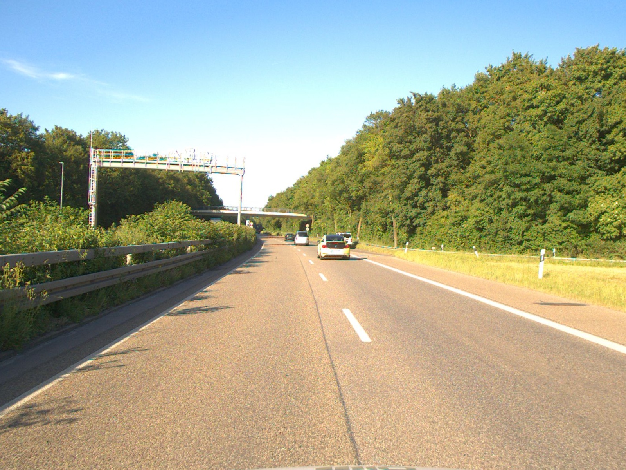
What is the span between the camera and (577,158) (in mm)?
42951

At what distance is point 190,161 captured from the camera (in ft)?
232

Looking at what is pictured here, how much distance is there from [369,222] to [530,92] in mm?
30515

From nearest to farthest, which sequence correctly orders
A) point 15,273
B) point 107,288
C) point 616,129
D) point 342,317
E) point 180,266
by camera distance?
point 15,273 < point 342,317 < point 107,288 < point 180,266 < point 616,129

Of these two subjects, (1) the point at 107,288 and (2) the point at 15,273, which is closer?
(2) the point at 15,273

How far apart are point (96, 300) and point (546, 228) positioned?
39.5 meters

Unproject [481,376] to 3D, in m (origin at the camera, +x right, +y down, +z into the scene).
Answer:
(1.87, 1.50, 6.98)

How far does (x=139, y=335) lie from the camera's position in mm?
9467

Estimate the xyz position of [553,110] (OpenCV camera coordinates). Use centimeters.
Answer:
(1744, -859, 4528)

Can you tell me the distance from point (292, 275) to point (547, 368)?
1679 cm

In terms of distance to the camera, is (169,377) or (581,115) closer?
(169,377)

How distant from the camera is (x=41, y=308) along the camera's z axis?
853 centimetres

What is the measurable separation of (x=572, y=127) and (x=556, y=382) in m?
40.2

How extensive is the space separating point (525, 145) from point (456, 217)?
9.91 meters

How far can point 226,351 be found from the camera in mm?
8254

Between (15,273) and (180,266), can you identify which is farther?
(180,266)

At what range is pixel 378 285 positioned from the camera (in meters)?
19.1

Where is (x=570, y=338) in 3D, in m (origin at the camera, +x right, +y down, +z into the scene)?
(3.93, 1.51, 9.55)

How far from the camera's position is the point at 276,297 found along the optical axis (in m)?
15.5

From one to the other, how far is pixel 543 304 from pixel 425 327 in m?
5.29

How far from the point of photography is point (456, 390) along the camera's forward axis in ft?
20.6

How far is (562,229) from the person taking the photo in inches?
1690

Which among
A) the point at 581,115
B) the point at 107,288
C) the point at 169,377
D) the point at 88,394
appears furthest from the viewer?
the point at 581,115
